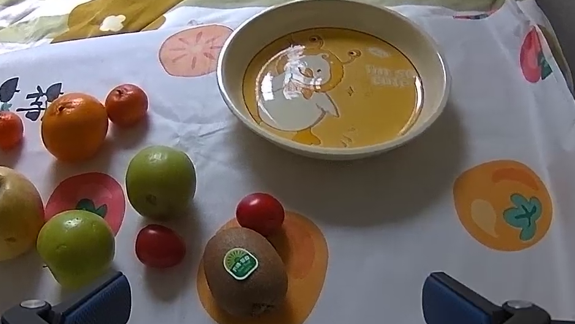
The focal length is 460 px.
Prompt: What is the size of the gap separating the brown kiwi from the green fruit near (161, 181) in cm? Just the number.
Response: 4

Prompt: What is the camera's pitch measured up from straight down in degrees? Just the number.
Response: 36

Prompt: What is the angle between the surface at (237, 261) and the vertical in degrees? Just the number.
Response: 84

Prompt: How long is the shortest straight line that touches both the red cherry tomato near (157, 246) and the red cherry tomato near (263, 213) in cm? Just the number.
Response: 4

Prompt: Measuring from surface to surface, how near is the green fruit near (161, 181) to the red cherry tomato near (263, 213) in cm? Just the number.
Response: 3

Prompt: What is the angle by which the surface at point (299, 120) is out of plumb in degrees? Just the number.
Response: 89

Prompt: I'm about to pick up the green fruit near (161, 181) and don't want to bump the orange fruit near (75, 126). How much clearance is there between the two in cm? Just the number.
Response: 6

